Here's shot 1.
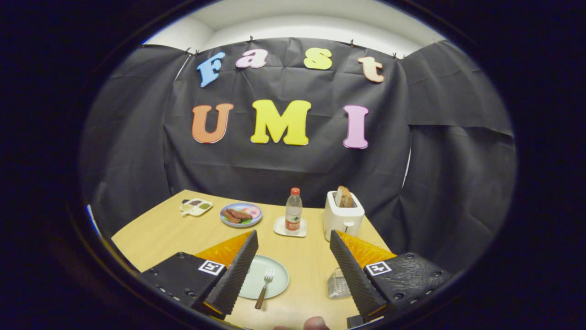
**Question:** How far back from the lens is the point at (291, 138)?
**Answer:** around 858 millimetres

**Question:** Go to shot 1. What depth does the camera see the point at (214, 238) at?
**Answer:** around 452 millimetres

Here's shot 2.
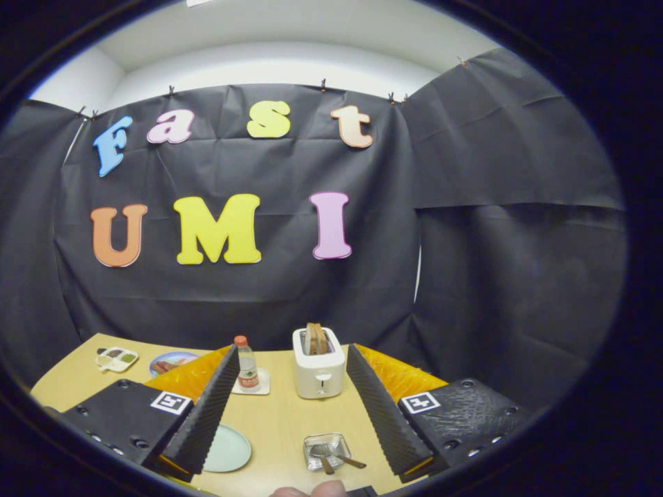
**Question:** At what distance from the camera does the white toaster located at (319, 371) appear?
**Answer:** around 444 millimetres

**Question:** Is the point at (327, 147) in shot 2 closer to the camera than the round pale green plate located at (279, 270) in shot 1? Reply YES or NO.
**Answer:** NO

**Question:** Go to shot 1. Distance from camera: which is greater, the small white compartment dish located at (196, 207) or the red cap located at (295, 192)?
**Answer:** the small white compartment dish

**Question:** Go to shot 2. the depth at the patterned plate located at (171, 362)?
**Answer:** around 509 millimetres

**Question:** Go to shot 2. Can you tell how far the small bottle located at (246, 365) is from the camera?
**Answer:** around 448 millimetres

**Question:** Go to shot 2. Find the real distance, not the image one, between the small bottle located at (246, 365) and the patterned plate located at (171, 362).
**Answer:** around 355 millimetres

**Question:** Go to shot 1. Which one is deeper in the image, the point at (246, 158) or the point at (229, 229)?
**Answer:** the point at (246, 158)

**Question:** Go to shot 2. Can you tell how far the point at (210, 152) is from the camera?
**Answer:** around 753 millimetres

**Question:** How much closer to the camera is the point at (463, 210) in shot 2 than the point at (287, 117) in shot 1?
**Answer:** 112 millimetres

